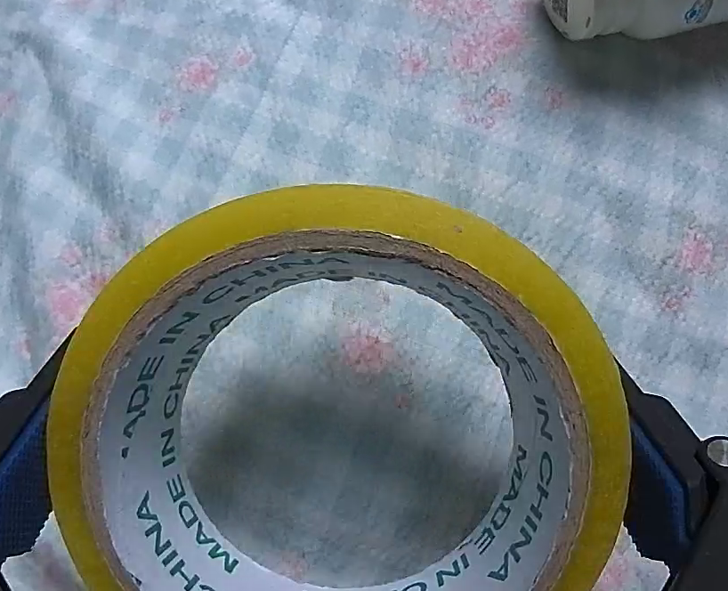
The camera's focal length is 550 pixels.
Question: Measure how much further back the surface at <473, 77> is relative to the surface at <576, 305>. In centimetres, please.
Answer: 7.8 cm

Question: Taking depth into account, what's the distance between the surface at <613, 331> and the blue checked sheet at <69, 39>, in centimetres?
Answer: 21.7 cm

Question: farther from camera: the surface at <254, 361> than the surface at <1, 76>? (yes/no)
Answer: No

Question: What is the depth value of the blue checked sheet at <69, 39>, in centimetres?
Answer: 17.4 cm

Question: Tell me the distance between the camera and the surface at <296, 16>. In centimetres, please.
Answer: 16.7 cm

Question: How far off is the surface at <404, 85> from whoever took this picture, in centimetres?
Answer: 16.0 cm

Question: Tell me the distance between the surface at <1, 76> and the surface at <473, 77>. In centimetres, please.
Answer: 18.4 cm

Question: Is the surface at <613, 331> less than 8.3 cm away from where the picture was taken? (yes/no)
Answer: No

